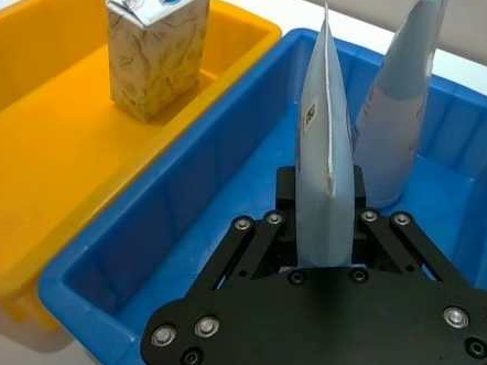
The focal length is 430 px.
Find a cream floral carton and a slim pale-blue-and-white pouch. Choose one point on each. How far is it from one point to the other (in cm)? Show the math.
Cream floral carton: pixel (155, 42), depth ≈ 25.6 cm
Slim pale-blue-and-white pouch: pixel (323, 164), depth ≈ 13.5 cm
Offset across the image ≈ 11.3 cm
Depth offset = 25.6 - 13.5 = 12.1 cm
Total distance = √(offset across the image² + depth offset²) = √(11.3² + 12.1²) = 16.6 cm
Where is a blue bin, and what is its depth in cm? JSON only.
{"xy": [204, 196], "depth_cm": 25.7}
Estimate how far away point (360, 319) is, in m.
0.104
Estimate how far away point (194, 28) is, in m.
0.286
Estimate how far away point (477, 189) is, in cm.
29.7
